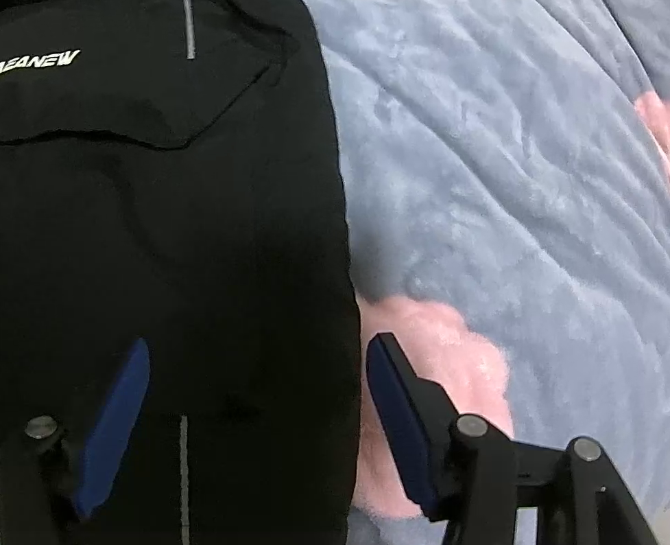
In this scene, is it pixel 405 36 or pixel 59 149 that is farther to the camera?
pixel 405 36

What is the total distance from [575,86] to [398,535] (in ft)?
1.041

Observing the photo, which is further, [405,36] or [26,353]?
[405,36]

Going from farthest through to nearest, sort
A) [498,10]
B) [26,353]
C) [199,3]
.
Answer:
1. [498,10]
2. [199,3]
3. [26,353]

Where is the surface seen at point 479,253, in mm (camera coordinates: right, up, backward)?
(81, 9, -225)

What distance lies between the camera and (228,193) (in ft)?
0.628

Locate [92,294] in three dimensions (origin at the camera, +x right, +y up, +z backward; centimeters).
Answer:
(-10.8, -1.2, -16.8)

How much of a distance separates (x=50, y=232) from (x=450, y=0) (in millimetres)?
301

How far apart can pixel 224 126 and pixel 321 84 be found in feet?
0.186

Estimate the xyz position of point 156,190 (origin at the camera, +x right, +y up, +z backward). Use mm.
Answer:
(-84, 39, -184)

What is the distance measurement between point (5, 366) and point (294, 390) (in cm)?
13.7

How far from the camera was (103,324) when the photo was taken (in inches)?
6.55

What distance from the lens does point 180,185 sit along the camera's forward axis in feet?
0.614

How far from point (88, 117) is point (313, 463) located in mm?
199

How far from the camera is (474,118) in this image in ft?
0.788

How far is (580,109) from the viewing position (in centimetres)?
25.7

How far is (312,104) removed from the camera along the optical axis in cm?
20.5

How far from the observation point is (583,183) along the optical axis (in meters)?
0.247

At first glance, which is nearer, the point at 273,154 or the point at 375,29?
the point at 273,154

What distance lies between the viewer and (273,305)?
0.184 m

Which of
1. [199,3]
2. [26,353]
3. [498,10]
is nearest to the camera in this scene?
[26,353]

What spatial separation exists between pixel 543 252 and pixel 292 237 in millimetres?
150

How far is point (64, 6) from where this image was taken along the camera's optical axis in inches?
7.43
